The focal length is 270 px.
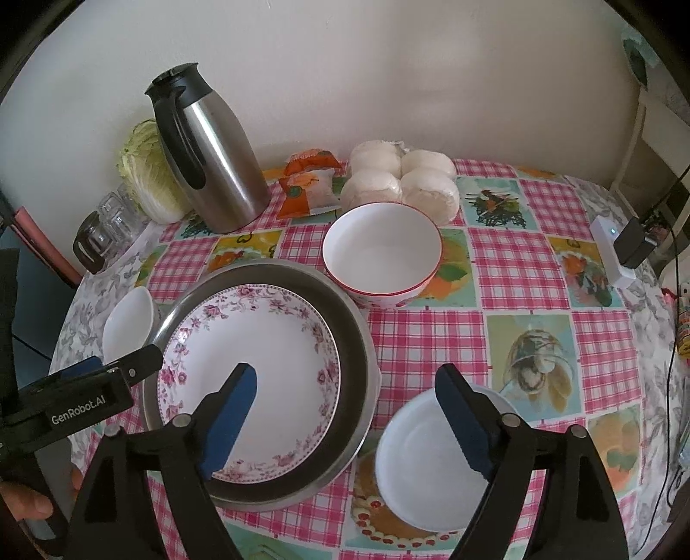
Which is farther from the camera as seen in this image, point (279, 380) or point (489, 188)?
point (489, 188)

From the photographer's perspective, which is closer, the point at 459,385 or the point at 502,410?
the point at 459,385

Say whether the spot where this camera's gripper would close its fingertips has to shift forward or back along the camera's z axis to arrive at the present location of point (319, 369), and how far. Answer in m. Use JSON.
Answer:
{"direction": "forward", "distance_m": 0.088}

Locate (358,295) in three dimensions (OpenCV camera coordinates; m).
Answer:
(0.013, -0.001, 0.224)

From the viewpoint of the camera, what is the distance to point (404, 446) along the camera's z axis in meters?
0.179

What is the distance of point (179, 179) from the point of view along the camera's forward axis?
0.309 meters

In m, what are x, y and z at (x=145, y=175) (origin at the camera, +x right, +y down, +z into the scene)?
(-0.325, -0.198, 0.309)

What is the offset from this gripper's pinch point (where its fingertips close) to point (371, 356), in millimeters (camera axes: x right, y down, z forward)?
(20, 9, 66)

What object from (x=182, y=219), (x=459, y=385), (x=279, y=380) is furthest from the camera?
(x=182, y=219)

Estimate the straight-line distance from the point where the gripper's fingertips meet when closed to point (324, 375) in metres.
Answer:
0.087

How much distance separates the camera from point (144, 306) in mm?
285

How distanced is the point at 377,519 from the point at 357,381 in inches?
5.33

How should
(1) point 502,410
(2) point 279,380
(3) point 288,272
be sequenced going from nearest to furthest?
1. (1) point 502,410
2. (2) point 279,380
3. (3) point 288,272

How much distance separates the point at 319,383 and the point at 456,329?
0.475 feet

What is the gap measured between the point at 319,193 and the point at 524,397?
34.4 cm

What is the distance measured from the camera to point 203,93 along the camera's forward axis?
0.229 meters

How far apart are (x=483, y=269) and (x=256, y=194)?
0.338 meters

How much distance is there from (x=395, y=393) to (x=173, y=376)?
0.715 feet

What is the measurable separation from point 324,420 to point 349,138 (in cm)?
45.9

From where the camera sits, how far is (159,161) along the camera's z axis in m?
0.310

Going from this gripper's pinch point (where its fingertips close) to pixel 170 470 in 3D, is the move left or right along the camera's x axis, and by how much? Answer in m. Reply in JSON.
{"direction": "left", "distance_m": 0.048}

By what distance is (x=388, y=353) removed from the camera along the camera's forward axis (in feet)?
0.821

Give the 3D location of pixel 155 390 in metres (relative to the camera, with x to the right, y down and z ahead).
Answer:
(-0.190, 0.095, 0.204)

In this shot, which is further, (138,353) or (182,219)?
(182,219)

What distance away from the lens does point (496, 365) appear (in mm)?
222

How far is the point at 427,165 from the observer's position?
0.935ft

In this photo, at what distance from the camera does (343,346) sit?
0.673ft
